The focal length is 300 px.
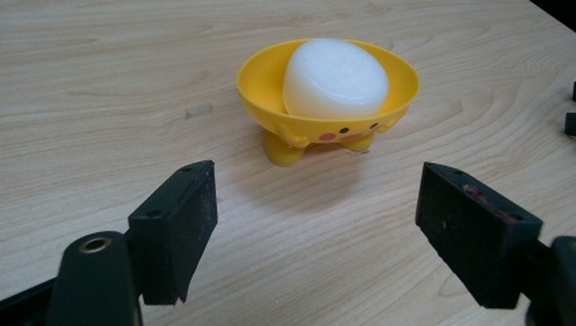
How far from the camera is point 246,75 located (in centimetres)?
17.7

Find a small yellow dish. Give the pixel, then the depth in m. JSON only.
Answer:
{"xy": [272, 87], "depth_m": 0.200}

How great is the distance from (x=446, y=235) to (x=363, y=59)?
0.13 m

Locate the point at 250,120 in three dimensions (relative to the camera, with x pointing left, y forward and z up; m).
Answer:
(0.029, 0.226, 0.033)

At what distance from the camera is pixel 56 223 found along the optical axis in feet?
0.52

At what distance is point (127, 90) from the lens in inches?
8.63

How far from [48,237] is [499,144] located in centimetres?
34.4

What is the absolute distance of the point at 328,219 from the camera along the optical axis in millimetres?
193

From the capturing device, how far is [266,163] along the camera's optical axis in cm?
20.8

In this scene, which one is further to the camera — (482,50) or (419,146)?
(482,50)

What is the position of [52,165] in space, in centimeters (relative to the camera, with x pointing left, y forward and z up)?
(14.3, 17.7, -0.1)

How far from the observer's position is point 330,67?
177mm

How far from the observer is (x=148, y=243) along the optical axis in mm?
66

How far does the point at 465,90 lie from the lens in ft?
1.00

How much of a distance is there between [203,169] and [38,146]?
6.22 inches

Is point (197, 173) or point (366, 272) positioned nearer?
point (197, 173)

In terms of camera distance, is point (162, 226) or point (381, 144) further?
point (381, 144)

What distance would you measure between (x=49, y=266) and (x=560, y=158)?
40.0 cm
